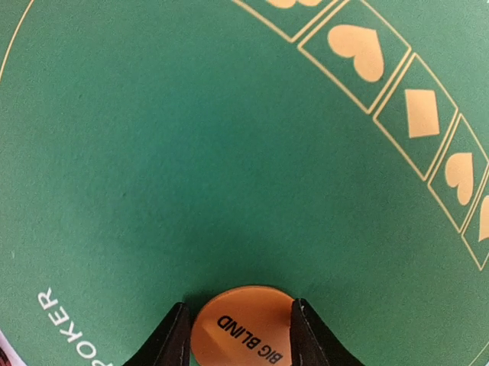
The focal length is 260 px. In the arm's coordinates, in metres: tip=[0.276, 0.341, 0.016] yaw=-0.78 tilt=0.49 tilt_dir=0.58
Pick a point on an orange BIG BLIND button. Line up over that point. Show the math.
Orange BIG BLIND button: at (241, 328)
Spot straight below the gripper: (241, 314)
Offset right in the picture ≈ 0.000 m
Offset up in the picture ≈ -0.006 m
Picture right, in the arm's axes = (cos(yaw), sin(yaw)) = (cos(-0.78), sin(-0.78)) = (0.711, -0.703)
Picture up, in the arm's axes = (-sin(yaw), cos(yaw)) = (0.703, 0.711)
Move = offset right × picture right + offset up × picture up = 0.000 × (0.711, -0.703) + (-0.006) × (0.703, 0.711) = (-0.004, -0.004) m
New position = tip + move = (0.276, 0.341) + (-0.004, -0.004) = (0.272, 0.337) m
Length of the move = √((-0.004)² + (-0.004)²) = 0.006 m
Lined up to begin with (within 0.02 m)? 0.006 < 0.02, so yes
